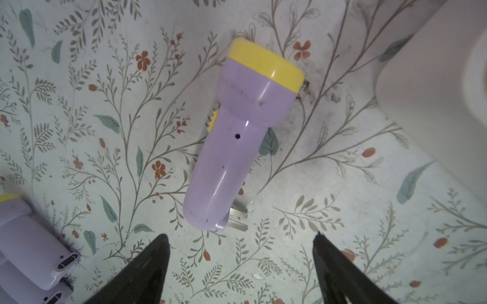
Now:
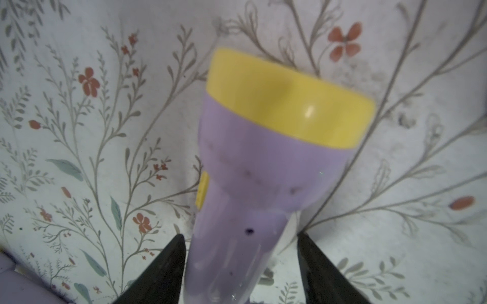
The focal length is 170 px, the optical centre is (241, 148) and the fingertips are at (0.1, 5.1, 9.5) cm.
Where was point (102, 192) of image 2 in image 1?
[132, 142]
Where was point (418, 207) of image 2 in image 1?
[345, 155]
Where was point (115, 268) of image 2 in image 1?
[127, 213]
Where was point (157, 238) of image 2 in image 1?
[168, 183]
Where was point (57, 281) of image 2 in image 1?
[68, 229]
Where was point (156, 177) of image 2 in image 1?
[177, 131]
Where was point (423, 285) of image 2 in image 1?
[352, 216]
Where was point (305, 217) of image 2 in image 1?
[276, 163]
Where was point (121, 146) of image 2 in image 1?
[155, 107]
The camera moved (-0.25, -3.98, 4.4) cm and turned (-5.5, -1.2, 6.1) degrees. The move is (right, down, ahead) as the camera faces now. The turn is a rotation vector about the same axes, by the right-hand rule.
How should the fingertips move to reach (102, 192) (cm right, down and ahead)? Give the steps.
In image 1: (132, 142)
Lens distortion: small
Without the rotation = (132, 142) rotated by (5.5, 1.2, -6.1) degrees = (136, 137)
Disparity in y = 137 - 192 = -55 px
Pixels from centre = 137 - 148 = -11 px
Depth = (focal length · move down - pixels from centre · move ahead) / disparity = (170 · (-3.98) - (-11) · 4.4) / (-55) = (-676.6 - (-48.4)) / (-55) = -628.2 / (-55) = 11.4 cm
Right of the camera ≈ -9.3 cm
Down from the camera ≈ 2.7 cm
From the fingertips = (right, down, depth) - fingertips = (-9.3, 2.7, 11.4) - (0.1, 5.1, 9.5) = (-9.4, -2.4, 1.9) cm
Would closing now pinch that exact spot? no
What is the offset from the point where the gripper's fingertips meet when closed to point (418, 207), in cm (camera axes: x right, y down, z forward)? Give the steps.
In image 1: (345, 155)
Lens distortion: small
Without the rotation = (345, 155) rotated by (5.5, 1.2, -6.1) degrees = (350, 127)
Disparity in y = 127 - 207 = -80 px
Pixels from centre = 127 - 148 = -21 px
Depth = (focal length · move down - pixels from centre · move ahead) / disparity = (170 · (-3.98) - (-21) · 4.4) / (-80) = (-676.6 - (-92.4)) / (-80) = -584.2 / (-80) = 7.3 cm
Right of the camera = (x - centre x) · depth / focal length = (418 - 241) · 7.3 / 170 = 7.6 cm
Down from the camera = (y - centre y) · depth / focal length = (207 - 148) · 7.3 / 170 = 2.5 cm
From the fingertips = (right, down, depth) - fingertips = (7.6, 2.5, 7.3) - (0.1, 5.1, 9.5) = (7.5, -2.6, -2.2) cm
Would closing now pinch that exact spot? no
